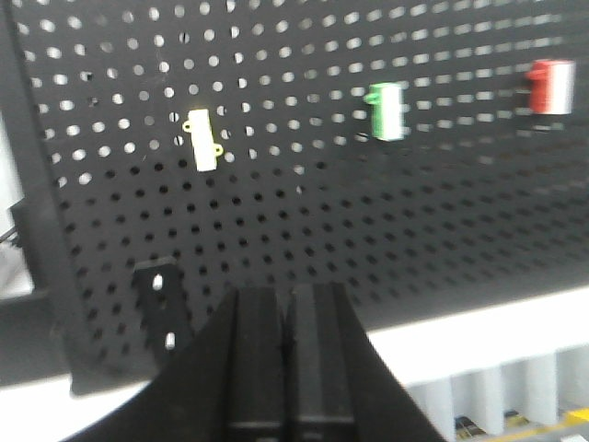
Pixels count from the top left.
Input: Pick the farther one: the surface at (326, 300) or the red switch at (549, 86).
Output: red switch at (549, 86)
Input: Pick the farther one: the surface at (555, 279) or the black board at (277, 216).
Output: surface at (555, 279)
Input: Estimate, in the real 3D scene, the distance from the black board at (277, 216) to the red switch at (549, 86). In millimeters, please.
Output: 216
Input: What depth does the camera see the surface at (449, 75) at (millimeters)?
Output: 330
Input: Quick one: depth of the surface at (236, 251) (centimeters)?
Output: 33.1
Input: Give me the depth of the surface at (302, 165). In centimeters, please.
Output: 32.4
